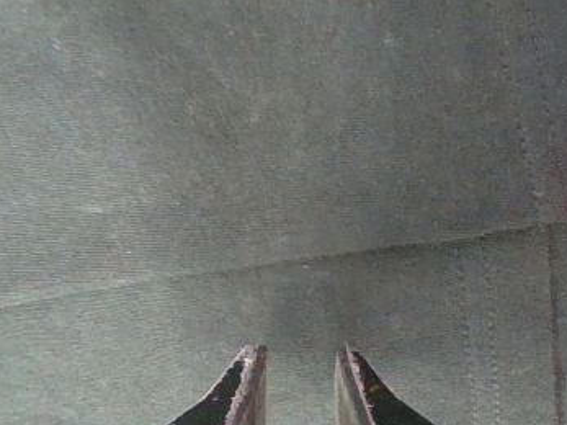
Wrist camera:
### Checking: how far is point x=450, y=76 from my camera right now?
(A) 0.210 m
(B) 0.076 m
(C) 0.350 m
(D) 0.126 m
(D) 0.126 m

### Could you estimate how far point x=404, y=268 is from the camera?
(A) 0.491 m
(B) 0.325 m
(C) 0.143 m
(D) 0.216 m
(C) 0.143 m

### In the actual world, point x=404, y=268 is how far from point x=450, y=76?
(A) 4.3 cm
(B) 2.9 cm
(A) 4.3 cm

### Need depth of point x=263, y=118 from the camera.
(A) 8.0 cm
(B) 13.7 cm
(B) 13.7 cm

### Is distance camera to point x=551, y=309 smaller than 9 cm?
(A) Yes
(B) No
(B) No

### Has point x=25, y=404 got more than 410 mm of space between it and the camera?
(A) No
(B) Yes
(A) No

